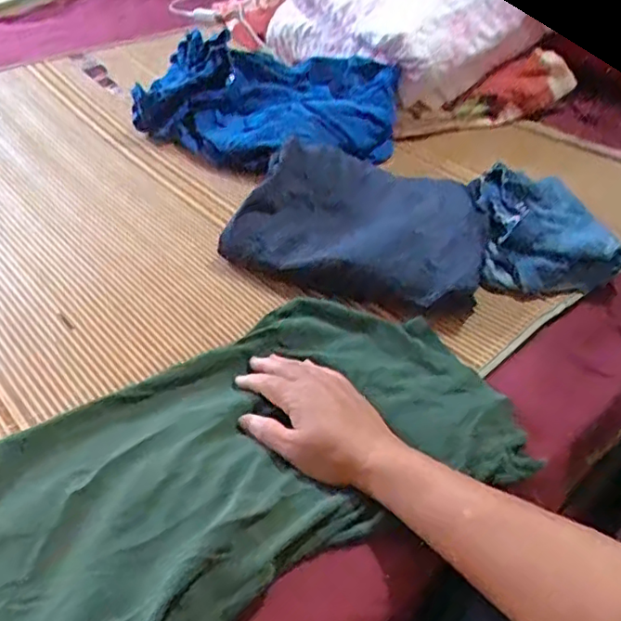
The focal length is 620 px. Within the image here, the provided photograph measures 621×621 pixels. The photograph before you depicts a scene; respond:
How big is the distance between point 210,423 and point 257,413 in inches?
1.66

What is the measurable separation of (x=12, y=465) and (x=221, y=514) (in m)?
0.164

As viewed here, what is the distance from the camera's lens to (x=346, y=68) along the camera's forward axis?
0.999 meters

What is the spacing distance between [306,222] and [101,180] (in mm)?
333

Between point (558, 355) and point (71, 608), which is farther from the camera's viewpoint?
point (558, 355)

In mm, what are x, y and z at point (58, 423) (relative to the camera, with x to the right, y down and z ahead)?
(-203, 92, 503)

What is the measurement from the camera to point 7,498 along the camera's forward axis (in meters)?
0.449

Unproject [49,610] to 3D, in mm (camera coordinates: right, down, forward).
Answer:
(-167, 192, 399)

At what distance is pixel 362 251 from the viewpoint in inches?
27.51

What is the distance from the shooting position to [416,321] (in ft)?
2.076

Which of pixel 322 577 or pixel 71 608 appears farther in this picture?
pixel 322 577

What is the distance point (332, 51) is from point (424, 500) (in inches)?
34.22

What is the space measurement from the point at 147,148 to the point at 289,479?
0.643 m

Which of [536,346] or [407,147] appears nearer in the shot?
[536,346]

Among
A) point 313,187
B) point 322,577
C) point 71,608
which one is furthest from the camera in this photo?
point 313,187

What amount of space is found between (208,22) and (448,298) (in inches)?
37.78

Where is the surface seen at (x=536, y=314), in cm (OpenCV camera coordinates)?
(23.1, 0.4, 63.7)

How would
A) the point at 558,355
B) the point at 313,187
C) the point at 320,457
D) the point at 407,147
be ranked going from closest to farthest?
the point at 320,457, the point at 558,355, the point at 313,187, the point at 407,147

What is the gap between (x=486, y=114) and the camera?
3.450 feet

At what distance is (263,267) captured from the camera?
703 millimetres

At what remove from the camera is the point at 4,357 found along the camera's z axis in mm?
591

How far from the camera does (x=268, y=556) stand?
0.435 m

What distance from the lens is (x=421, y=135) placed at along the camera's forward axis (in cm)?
99.8
